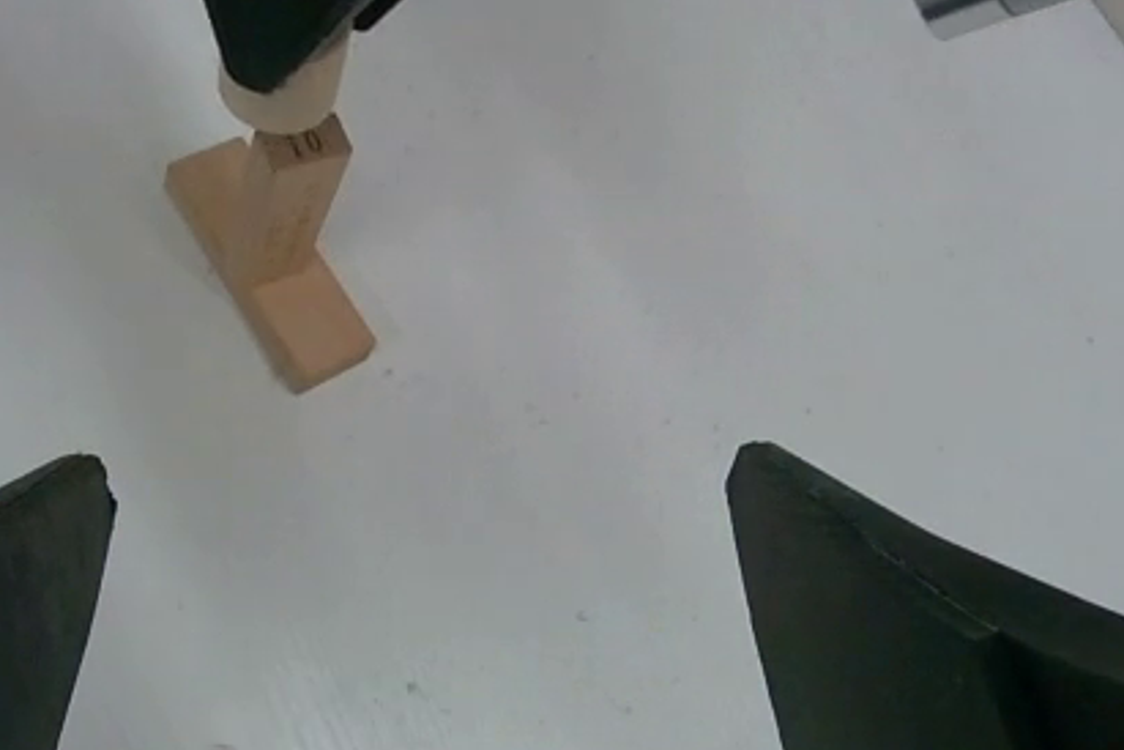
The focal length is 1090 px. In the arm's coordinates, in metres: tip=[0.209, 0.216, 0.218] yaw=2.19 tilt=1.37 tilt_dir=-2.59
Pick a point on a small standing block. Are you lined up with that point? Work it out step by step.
Small standing block: pixel (283, 190)
Going straight down, the gripper lands at: (226, 701)
Error right in the image ~ -0.006 m (measured parallel to the ground, though from here the point appears right of the landing spot)
Error up in the image ~ 0.123 m
Image right, in the arm's axes = (cos(yaw), sin(yaw)) = (cos(2.19), sin(2.19)) = (-0.580, 0.814)
Image up, in the arm's axes = (-sin(yaw), cos(yaw)) = (-0.814, -0.580)
Move = error right * image right + error up * image up = -0.006 * (-0.580, 0.814) + 0.123 * (-0.814, -0.580) = (-0.097, -0.076) m
New position = tip + move = (0.209, 0.216) + (-0.097, -0.076) = (0.112, 0.140) m
Distance to move = sqrt((-0.097)**2 + (-0.076)**2) = 0.123 m
Lined up (within 0.02 m)? 0.123 >= 0.02, so no
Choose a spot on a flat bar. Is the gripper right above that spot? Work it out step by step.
Flat bar: pixel (291, 296)
Going straight down, the gripper lands at: (226, 701)
Error right in the image ~ 0.008 m
Error up in the image ~ 0.126 m
Image right, in the arm's axes = (cos(yaw), sin(yaw)) = (cos(2.19), sin(2.19)) = (-0.580, 0.814)
Image up, in the arm's axes = (-sin(yaw), cos(yaw)) = (-0.814, -0.580)
Move = error right * image right + error up * image up = 0.008 * (-0.580, 0.814) + 0.126 * (-0.814, -0.580) = (-0.107, -0.067) m
New position = tip + move = (0.209, 0.216) + (-0.107, -0.067) = (0.102, 0.149) m
Distance to move = sqrt((-0.107)**2 + (-0.067)**2) = 0.126 m
Lined up (within 0.02 m)? 0.126 >= 0.02, so no
